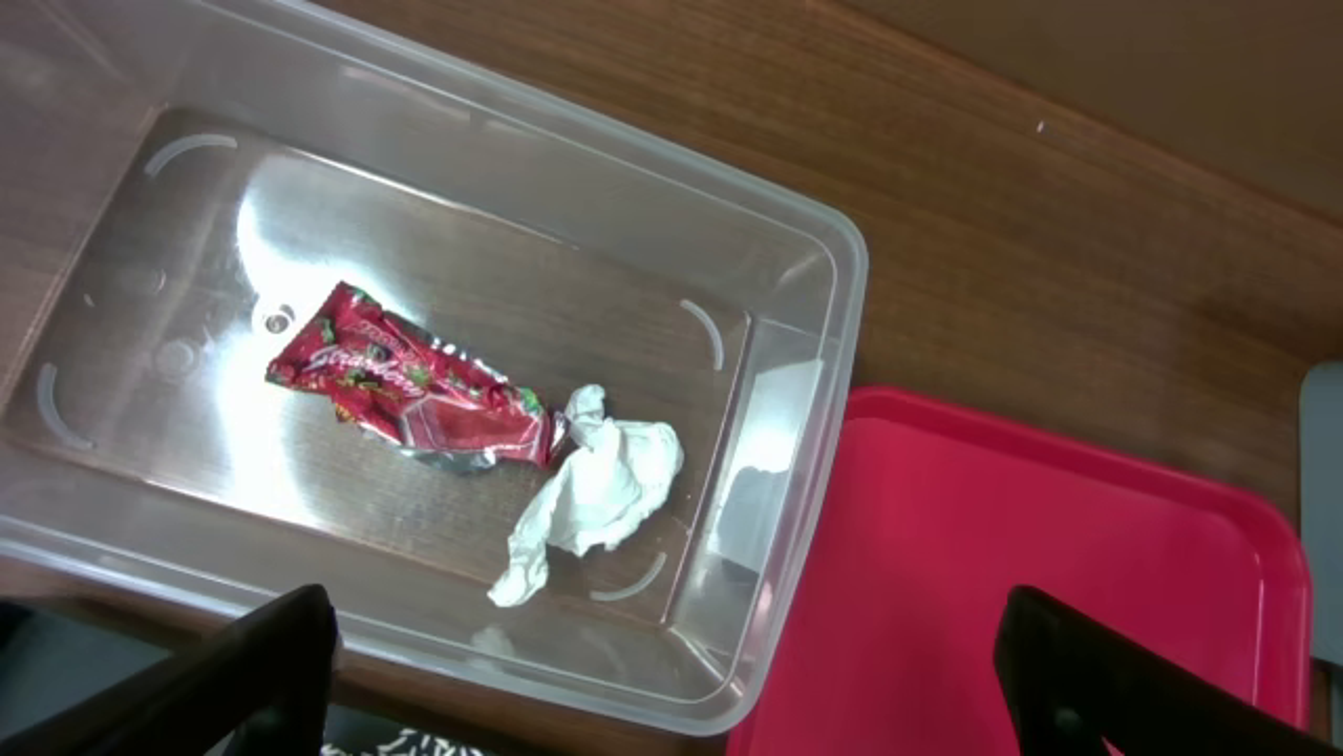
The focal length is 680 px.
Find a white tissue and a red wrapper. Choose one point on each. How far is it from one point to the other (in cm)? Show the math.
White tissue: pixel (592, 490), depth ≈ 27.9 cm
Red wrapper: pixel (410, 395), depth ≈ 28.5 cm
Difference across the image ≈ 8.6 cm
Depth difference = 28.5 - 27.9 = 0.6 cm
Distance = √(difference across the image² + depth difference²) = √(8.6² + 0.6²) = 8.6 cm
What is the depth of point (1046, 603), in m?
0.085
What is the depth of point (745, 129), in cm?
35.6
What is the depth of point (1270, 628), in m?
0.362
